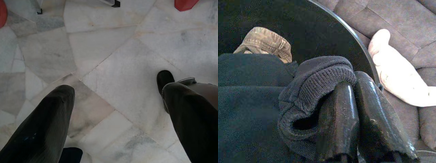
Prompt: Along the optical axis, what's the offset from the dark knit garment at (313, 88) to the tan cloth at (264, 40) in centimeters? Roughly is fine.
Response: approx. 19 cm

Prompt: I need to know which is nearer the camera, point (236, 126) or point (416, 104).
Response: point (236, 126)

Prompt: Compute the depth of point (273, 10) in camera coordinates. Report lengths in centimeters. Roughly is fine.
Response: approx. 23 cm

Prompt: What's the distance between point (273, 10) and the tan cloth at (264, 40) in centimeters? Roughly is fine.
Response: approx. 6 cm

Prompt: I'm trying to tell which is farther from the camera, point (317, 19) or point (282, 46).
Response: point (282, 46)

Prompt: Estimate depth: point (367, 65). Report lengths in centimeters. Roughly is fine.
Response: approx. 22 cm

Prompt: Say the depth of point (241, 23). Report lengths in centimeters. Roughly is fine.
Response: approx. 24 cm

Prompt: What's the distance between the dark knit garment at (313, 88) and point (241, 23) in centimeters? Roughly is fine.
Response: approx. 24 cm

